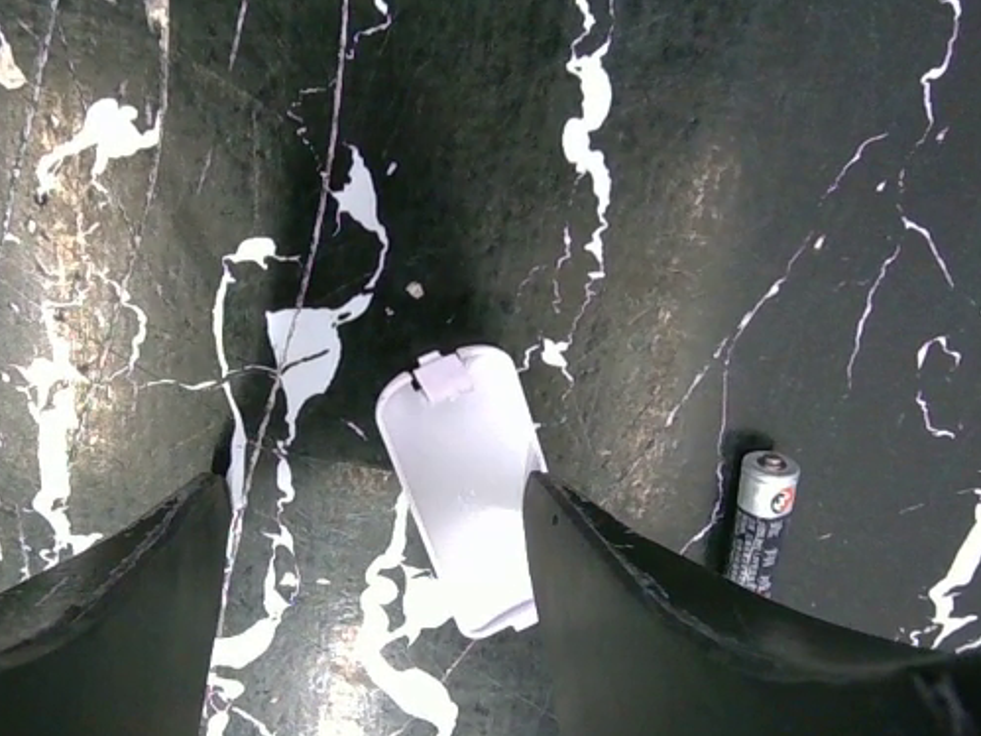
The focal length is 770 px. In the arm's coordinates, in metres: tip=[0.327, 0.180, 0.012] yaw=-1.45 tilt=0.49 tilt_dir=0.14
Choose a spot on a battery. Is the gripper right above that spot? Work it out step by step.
Battery: at (769, 475)
Spot straight below the gripper: (378, 486)
Gap right in the image ≈ 0.073 m
Gap up in the image ≈ 0.005 m
Image right, in the arm's axes = (cos(yaw), sin(yaw)) = (cos(-1.45), sin(-1.45)) = (0.121, -0.993)
Image up, in the arm's axes = (-sin(yaw), cos(yaw)) = (0.993, 0.121)
Move = gap right * image right + gap up * image up = 0.073 * (0.121, -0.993) + 0.005 * (0.993, 0.121) = (0.014, -0.072) m
New position = tip + move = (0.327, 0.180) + (0.014, -0.072) = (0.341, 0.108) m
Distance to move = sqrt(0.014^2 + (-0.072)^2) = 0.073 m
Lined up (within 0.02 m)? 0.073 >= 0.02, so no
